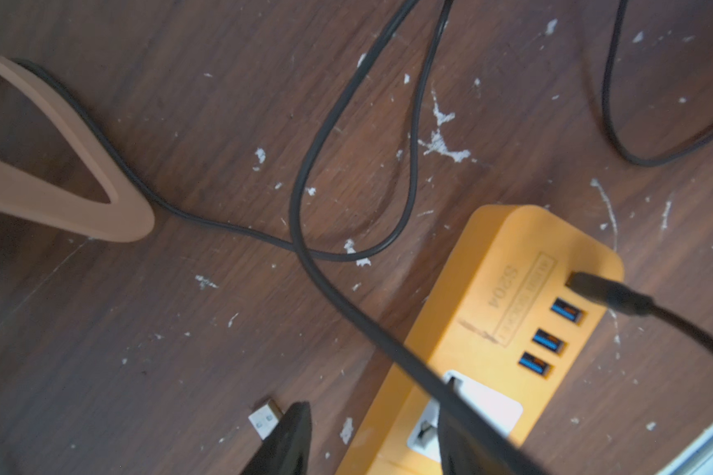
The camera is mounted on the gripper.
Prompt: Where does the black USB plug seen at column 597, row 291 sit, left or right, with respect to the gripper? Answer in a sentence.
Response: The lateral correction needed for the black USB plug seen at column 597, row 291 is to the right.

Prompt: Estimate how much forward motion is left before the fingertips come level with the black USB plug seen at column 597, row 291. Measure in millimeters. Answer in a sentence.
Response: To be level with the black USB plug seen at column 597, row 291, the gripper must still advance 13 millimeters.

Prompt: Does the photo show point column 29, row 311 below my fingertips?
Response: No.

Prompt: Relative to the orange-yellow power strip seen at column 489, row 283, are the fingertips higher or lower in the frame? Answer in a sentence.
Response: In the frame, the fingertips appear lower than the orange-yellow power strip seen at column 489, row 283.

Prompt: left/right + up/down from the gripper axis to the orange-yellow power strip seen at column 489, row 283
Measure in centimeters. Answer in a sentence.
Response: Move the gripper 4.5 centimeters to the right and 2.8 centimeters up.

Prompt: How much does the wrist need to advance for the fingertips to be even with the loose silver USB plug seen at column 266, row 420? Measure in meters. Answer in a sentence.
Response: Projected onto the approach axis, the distance from the fingertips to the loose silver USB plug seen at column 266, row 420 comes to 0.020 meters.

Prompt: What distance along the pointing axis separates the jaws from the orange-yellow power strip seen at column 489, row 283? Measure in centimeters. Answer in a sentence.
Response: In the pointing direction, the distance still to close between the jaws and the orange-yellow power strip seen at column 489, row 283 is 2.5 centimeters.

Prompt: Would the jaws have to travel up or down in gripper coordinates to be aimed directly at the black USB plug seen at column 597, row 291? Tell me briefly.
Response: It's up.

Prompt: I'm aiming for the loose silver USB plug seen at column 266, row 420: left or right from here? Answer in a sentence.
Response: To grasp the loose silver USB plug seen at column 266, row 420, the jaws have to slide left.

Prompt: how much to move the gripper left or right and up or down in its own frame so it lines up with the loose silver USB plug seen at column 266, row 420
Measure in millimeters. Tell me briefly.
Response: Go 50 millimeters to the left and 42 millimeters down.

